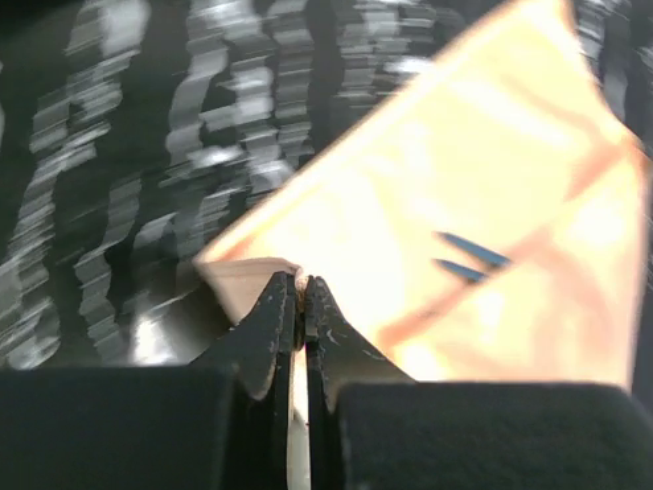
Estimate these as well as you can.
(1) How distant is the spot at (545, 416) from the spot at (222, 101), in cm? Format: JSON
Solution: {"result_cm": 25.8}
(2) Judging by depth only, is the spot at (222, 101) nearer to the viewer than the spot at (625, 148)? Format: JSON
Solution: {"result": true}
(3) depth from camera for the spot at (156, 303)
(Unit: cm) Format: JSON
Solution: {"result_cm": 24.4}
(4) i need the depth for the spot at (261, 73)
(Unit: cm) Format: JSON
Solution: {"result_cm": 27.9}
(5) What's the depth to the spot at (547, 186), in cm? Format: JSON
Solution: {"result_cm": 39.5}
